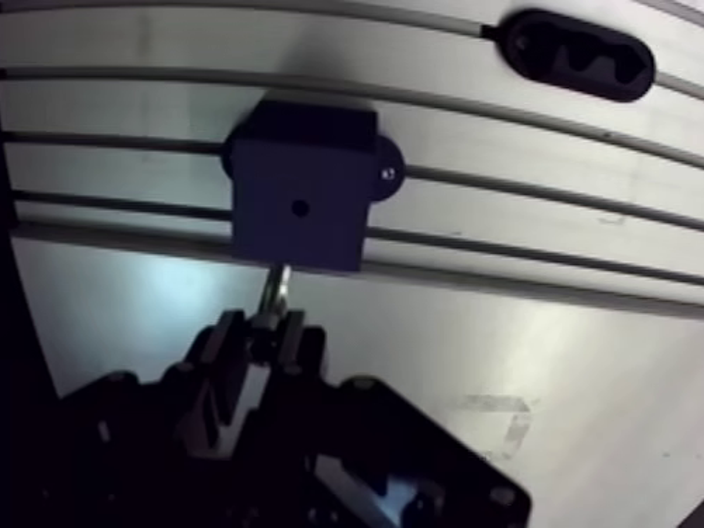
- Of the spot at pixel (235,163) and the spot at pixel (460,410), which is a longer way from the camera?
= spot at pixel (460,410)
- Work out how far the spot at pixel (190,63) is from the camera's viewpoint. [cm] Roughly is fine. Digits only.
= 31
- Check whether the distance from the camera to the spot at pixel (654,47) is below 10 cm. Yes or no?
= no
